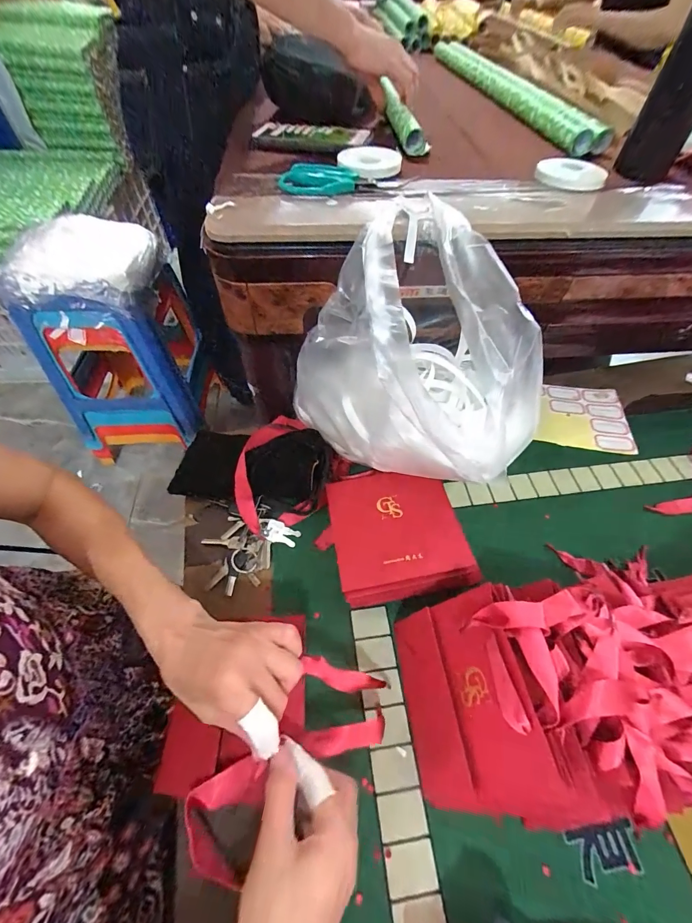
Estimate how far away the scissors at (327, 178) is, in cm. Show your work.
Opposite edges: (277, 179), (366, 180)
Actual size across the line of sight ≈ 10.5 cm
Size in pixels = √((366 − 277)² + (180 − 179)²) = 89 px
Focal length ≈ 370 px
Distance = focal length × actual size / size in pixels = 370 × 10.5 / 89 = 43.7 cm
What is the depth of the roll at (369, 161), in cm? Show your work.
Opposite edges: (337, 163), (401, 163)
Actual size across the line of sight ≈ 8.0 cm
Size in pixels = 401 − 337 = 64 px
Distance = focal length × actual size / size in pixels = 370 × 8.0 / 64 = 46.2 cm
